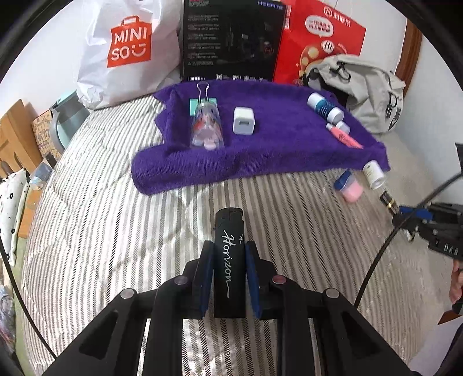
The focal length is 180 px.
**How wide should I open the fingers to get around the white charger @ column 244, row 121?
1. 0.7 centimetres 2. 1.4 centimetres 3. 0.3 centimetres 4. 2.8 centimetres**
4

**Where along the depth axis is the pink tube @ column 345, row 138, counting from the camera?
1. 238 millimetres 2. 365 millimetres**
1

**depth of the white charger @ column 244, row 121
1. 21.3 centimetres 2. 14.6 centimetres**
1

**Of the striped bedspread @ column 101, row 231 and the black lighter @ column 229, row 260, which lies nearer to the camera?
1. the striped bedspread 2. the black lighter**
2

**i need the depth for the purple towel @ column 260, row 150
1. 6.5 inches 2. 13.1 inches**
1

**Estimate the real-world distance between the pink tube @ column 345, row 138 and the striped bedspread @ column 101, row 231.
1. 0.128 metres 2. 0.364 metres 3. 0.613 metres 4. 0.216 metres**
2

